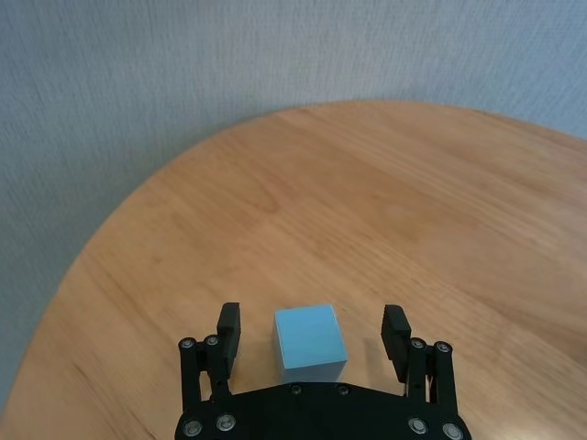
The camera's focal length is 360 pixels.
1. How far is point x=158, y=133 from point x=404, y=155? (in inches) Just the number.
9.7
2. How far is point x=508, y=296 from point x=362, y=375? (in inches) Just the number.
4.8
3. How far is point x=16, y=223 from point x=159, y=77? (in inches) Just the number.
8.7
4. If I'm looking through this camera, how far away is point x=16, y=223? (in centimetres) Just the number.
37.5
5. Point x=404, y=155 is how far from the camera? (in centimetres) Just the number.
34.8
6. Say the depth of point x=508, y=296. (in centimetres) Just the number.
23.9
